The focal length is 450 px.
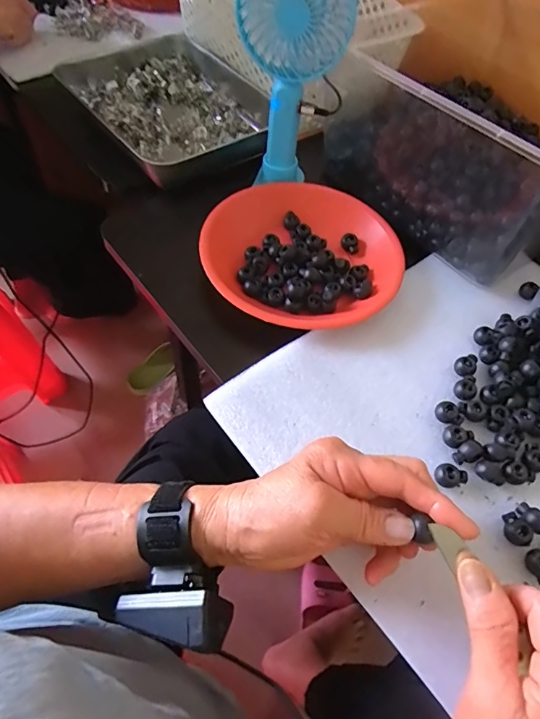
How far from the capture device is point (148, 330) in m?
1.176

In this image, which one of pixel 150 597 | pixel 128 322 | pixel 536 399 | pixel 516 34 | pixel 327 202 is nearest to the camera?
pixel 150 597

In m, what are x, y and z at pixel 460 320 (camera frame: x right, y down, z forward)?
(0.181, -0.037, 0.422)

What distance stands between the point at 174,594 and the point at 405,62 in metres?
0.664

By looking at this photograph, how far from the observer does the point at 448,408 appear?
35.7cm

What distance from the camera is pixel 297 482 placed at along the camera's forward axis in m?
0.261

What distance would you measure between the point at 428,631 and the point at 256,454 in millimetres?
159

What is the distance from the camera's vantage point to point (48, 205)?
834 millimetres

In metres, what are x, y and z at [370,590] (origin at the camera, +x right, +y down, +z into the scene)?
(0.066, 0.151, 0.292)

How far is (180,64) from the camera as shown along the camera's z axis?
63.3 cm

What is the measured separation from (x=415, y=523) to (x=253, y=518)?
9.5 centimetres

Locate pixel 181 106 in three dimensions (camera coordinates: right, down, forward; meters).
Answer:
(-0.119, -0.339, 0.597)

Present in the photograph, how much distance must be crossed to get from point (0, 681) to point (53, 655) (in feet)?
0.119

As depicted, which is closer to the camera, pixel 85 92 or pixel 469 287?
pixel 469 287

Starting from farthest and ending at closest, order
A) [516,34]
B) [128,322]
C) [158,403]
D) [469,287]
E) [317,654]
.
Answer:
[128,322]
[158,403]
[317,654]
[516,34]
[469,287]

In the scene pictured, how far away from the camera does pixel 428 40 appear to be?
566 millimetres

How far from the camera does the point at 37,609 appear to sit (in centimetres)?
39.5

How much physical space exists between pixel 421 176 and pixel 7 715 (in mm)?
514

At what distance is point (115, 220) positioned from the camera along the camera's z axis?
495 millimetres

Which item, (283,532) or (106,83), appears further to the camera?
(106,83)

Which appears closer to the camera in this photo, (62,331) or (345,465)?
(345,465)

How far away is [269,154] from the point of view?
48.9 centimetres

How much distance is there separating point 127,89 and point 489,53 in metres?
0.472
